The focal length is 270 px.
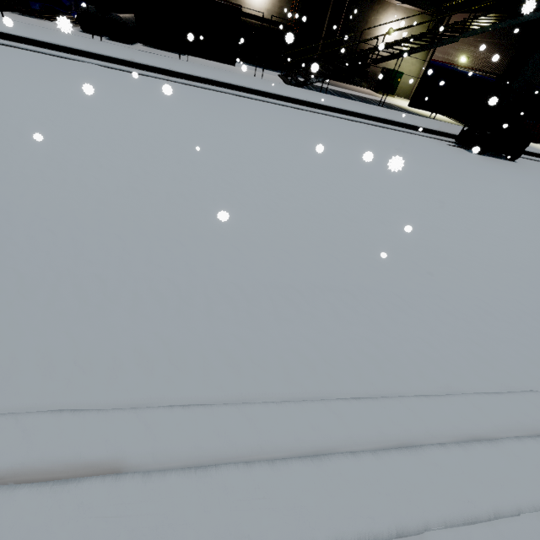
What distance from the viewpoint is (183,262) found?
289cm

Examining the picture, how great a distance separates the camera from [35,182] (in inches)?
133

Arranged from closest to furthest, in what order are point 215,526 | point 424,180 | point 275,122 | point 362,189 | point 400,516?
1. point 215,526
2. point 400,516
3. point 362,189
4. point 424,180
5. point 275,122

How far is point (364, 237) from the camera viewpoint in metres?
4.10

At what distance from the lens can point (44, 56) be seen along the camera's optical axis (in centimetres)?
807

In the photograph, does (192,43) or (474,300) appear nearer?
(474,300)

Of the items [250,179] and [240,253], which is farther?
[250,179]

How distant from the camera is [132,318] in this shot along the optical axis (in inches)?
89.8

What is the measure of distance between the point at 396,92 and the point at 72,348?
26.1 meters

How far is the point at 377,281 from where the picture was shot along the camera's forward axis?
3.37 m

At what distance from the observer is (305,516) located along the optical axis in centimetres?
134

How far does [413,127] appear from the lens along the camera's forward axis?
11.5m

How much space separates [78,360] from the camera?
1.95 meters

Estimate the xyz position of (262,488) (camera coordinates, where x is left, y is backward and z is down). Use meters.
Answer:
(0.04, -1.40, 1.13)

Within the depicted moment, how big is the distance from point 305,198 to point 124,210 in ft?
9.16

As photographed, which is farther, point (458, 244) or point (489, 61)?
point (489, 61)

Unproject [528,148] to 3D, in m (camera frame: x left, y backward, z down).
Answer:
(-13.13, -13.70, -6.19)

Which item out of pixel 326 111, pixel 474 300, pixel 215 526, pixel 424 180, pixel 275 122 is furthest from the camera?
pixel 326 111

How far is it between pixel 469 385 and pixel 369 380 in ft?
3.26

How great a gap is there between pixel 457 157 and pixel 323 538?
12.0 metres

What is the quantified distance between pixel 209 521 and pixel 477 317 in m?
3.46

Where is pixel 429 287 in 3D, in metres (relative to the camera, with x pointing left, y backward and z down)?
(-2.08, -3.53, 0.23)

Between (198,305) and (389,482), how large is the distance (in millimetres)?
1887
